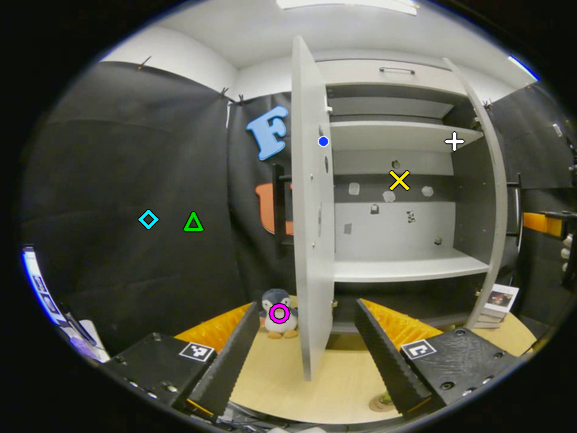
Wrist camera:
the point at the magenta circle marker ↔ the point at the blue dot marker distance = 62.5 centimeters
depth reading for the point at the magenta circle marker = 60.6 centimeters
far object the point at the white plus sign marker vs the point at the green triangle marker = the point at the green triangle marker
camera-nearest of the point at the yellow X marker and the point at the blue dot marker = the point at the blue dot marker
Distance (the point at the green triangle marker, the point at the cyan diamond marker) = 24.2 centimeters
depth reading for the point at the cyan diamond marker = 64.0 centimeters
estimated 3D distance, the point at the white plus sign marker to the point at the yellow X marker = 27.1 centimeters
